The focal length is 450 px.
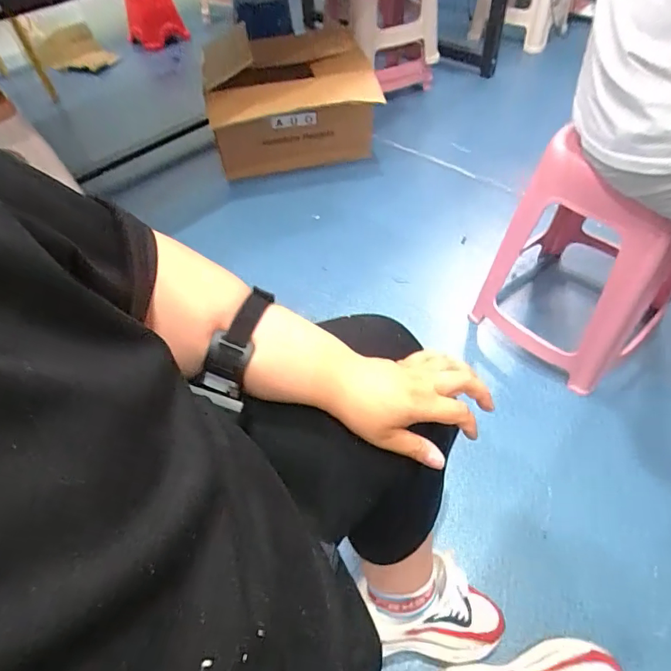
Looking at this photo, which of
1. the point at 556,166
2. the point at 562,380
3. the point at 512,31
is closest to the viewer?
the point at 556,166

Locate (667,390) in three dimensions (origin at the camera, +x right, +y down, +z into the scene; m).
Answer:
(0.724, 0.121, 0.987)

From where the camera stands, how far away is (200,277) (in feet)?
1.264

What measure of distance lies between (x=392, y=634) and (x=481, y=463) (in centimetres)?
38.8

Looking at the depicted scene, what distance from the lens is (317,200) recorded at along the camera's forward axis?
1.425 meters

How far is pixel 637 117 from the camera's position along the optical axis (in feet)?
1.946

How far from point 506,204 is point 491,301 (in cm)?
46.9

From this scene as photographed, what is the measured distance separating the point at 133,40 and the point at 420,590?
2.428m

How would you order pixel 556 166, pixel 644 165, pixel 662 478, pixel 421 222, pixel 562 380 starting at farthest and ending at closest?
pixel 421 222
pixel 562 380
pixel 662 478
pixel 556 166
pixel 644 165

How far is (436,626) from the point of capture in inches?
26.07

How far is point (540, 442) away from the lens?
0.937 m

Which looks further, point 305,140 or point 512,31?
point 512,31

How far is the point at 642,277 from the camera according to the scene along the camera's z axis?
0.800 meters

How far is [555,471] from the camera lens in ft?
2.953

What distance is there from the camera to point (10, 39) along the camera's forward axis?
186.1 cm

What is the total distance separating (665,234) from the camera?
729 mm

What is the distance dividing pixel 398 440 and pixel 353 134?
1300mm

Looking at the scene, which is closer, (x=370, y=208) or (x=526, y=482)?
(x=526, y=482)

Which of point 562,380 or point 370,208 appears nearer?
point 562,380

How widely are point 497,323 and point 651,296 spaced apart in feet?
1.025

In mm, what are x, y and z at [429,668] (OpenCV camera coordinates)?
(147, 525, 713)

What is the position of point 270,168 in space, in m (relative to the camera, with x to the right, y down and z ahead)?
(-0.218, -0.557, 1.511)

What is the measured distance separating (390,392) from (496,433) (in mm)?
649
